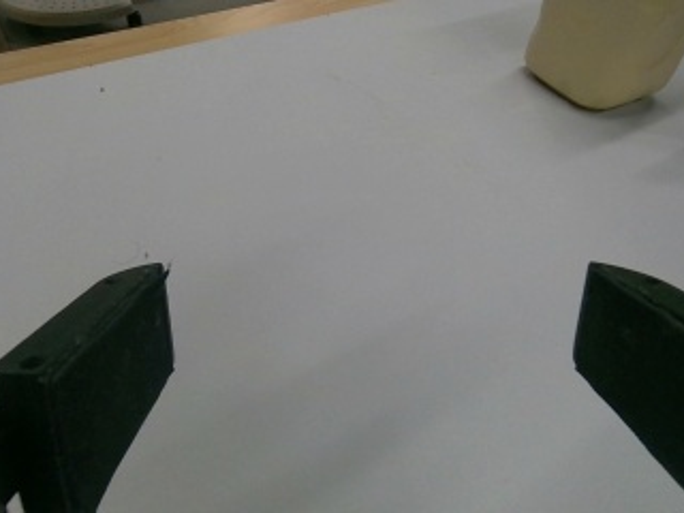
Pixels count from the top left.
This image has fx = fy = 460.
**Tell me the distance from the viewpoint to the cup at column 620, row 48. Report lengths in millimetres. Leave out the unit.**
286

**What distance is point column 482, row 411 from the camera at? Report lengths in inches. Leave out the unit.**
7.0

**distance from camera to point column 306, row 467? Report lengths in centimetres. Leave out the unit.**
16.0

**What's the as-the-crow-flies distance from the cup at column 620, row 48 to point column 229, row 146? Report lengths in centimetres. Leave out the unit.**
24.5

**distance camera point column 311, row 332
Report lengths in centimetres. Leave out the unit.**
19.7

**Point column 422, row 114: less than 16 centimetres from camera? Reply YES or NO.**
NO

